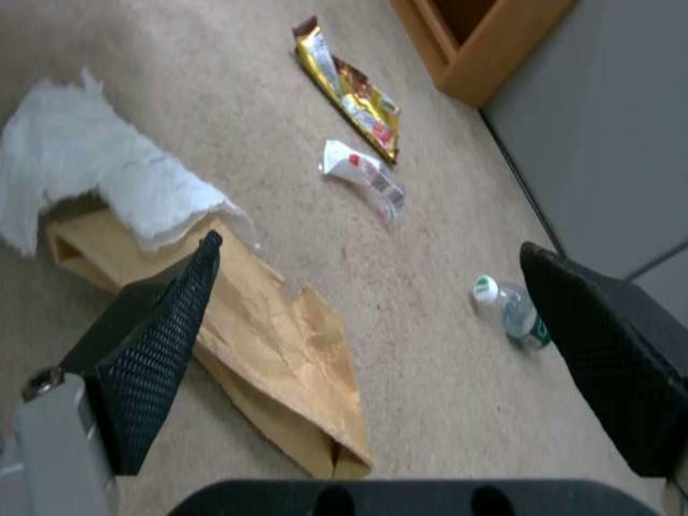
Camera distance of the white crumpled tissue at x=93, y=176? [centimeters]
20.4 cm.

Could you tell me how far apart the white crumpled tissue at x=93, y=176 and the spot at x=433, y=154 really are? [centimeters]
Roughly 58.5 cm in a straight line.

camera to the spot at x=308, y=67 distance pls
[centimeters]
Somewhere near 48.1 cm.

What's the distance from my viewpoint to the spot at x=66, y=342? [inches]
I'd estimate 7.6 in.

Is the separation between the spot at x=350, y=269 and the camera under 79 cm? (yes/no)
yes

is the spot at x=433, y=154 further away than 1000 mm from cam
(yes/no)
no

